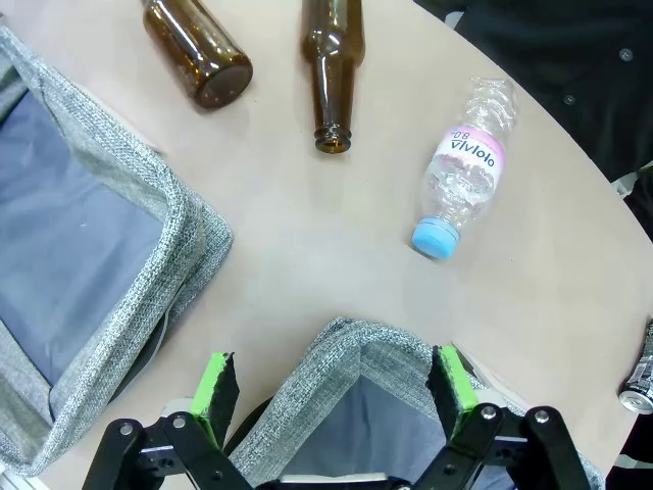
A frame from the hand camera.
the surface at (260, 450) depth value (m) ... 0.167
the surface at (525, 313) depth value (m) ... 0.291
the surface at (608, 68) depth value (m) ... 0.262
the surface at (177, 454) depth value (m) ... 0.083
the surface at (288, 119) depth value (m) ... 0.282
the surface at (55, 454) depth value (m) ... 0.146
